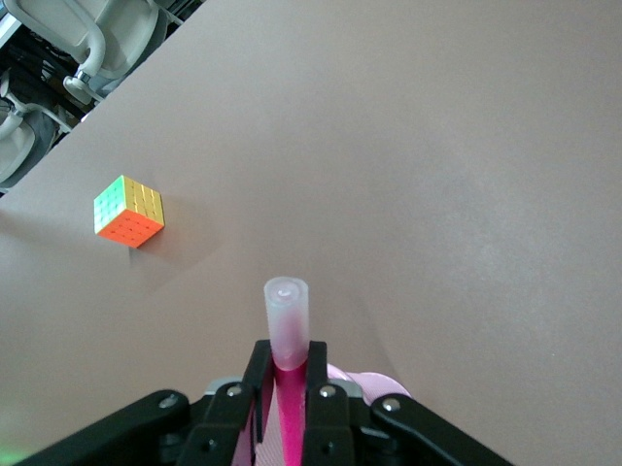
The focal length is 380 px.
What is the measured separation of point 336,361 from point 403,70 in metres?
0.288

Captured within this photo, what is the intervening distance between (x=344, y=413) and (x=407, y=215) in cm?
23.9

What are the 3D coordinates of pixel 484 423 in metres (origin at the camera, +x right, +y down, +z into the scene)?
(0.113, 0.124, 0.248)

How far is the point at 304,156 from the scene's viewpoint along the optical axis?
409 millimetres

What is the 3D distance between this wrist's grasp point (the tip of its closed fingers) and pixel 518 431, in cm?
17.0

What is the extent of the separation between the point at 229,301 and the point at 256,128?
0.703 ft

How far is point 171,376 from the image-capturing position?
0.405m

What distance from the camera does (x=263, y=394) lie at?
5.23 inches

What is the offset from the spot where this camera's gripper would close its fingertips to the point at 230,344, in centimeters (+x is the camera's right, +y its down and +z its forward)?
(-7.3, 4.5, 21.3)

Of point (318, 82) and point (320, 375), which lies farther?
point (318, 82)

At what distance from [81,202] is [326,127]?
0.479m

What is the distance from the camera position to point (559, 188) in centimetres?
27.0

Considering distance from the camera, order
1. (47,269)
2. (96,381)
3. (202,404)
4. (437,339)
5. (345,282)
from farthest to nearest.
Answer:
(47,269)
(96,381)
(345,282)
(437,339)
(202,404)

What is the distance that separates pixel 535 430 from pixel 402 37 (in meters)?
0.370

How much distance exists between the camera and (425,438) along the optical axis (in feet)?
0.314

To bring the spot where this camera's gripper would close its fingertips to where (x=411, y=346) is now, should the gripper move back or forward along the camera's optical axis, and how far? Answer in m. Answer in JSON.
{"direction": "forward", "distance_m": 0.124}

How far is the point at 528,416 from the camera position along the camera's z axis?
237 mm

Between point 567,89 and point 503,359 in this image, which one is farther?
point 567,89

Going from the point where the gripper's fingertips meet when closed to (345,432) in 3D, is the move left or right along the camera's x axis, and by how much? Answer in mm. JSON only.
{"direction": "right", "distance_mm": 18}

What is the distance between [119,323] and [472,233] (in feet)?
1.423

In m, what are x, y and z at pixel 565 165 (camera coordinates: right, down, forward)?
(0.184, -0.053, 0.273)

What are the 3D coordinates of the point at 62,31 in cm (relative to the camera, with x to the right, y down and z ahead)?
(-82.6, -67.8, 123.1)

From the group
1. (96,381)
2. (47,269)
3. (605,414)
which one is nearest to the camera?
(605,414)

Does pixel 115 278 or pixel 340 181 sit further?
pixel 115 278

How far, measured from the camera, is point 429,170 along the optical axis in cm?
32.8

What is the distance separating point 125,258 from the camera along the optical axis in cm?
51.9

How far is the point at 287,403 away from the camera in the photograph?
16.0 cm
